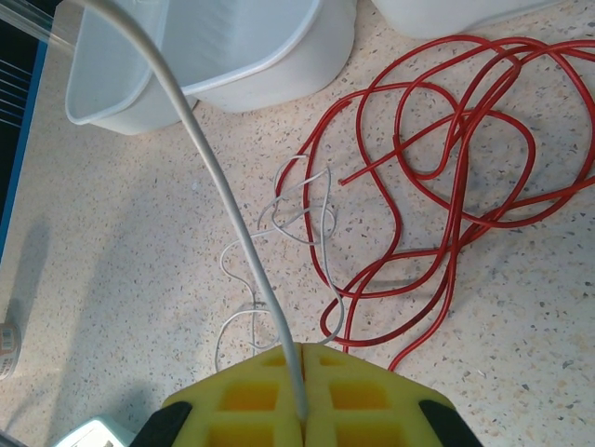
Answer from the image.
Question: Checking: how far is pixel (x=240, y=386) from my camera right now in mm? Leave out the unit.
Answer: 72

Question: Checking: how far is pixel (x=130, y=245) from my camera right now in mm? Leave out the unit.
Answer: 383

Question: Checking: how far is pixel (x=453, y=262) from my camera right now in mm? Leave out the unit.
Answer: 185

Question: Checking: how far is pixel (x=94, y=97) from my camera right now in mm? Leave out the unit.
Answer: 409

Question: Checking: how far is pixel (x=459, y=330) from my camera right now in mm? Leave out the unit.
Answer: 194

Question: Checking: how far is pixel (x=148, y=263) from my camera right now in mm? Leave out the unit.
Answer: 360

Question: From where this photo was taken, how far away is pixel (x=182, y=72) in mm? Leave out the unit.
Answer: 308

